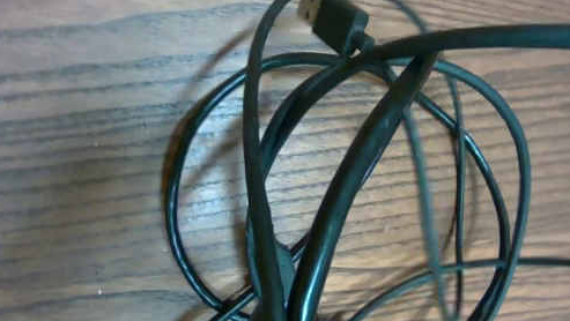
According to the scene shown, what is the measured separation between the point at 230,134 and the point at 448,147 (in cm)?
12.2

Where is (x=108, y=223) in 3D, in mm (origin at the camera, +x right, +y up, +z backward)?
(-70, -25, -149)

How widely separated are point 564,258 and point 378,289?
0.145 m

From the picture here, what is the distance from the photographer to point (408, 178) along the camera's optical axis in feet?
0.650

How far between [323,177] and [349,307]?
0.067 metres

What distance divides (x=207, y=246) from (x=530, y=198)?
19.8 cm

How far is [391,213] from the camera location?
19.4 centimetres

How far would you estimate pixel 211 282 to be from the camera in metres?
0.162

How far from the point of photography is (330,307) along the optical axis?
18.1 centimetres

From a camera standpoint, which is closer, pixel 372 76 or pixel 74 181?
pixel 74 181

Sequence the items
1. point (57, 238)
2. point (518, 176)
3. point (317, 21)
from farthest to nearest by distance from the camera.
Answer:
point (518, 176) → point (317, 21) → point (57, 238)

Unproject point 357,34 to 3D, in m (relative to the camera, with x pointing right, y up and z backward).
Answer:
(0.033, 0.056, -0.170)

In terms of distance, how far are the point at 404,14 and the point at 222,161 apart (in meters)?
0.123

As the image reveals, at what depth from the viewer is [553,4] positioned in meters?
0.238

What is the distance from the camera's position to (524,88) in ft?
0.750

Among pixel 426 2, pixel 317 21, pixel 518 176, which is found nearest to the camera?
pixel 317 21

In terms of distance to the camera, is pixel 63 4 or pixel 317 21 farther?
pixel 317 21

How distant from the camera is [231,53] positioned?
168 mm

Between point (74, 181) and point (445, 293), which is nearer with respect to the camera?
point (74, 181)

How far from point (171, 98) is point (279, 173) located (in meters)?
0.057

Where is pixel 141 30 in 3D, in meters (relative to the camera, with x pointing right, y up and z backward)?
(-0.058, 0.053, -0.156)

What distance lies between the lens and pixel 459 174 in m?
0.209

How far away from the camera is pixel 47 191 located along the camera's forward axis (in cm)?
14.2
